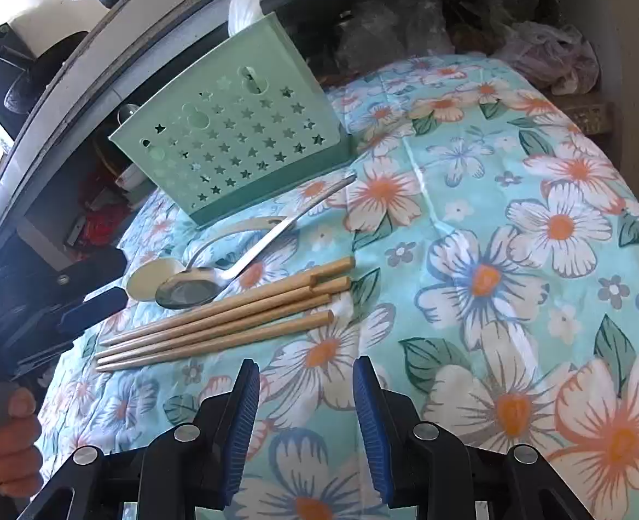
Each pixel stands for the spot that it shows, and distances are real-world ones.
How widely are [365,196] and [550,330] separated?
0.136m

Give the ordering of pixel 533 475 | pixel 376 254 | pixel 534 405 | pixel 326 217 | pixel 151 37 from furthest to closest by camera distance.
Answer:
pixel 151 37 > pixel 326 217 > pixel 376 254 > pixel 534 405 > pixel 533 475

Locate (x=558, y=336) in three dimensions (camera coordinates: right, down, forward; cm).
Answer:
(9.9, 2.9, 11.1)

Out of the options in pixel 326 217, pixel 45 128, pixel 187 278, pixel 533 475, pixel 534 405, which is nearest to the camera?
pixel 533 475

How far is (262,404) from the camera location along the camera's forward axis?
14.5 centimetres

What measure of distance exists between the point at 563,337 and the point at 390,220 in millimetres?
117

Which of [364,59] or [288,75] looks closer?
[288,75]

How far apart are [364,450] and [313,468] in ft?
0.071

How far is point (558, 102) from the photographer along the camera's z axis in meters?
0.394

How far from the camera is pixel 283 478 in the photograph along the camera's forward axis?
114 mm

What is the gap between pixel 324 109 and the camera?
0.807ft

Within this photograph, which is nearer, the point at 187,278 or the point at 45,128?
the point at 187,278

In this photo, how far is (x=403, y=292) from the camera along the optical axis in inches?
6.22

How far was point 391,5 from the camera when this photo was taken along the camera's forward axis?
0.439 meters

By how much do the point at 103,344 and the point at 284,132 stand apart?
25.1 centimetres

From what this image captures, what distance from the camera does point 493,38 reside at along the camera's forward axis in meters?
0.447

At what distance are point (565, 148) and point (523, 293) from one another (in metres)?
0.129

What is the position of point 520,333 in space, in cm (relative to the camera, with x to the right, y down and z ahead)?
(8.4, 2.9, 12.0)

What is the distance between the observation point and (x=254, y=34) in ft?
0.623

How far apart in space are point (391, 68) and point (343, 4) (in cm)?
41.2

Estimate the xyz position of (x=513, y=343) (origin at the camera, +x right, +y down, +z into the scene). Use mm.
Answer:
(80, 33, 118)

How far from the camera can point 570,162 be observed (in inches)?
6.51

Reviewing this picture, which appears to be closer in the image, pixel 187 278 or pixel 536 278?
pixel 536 278
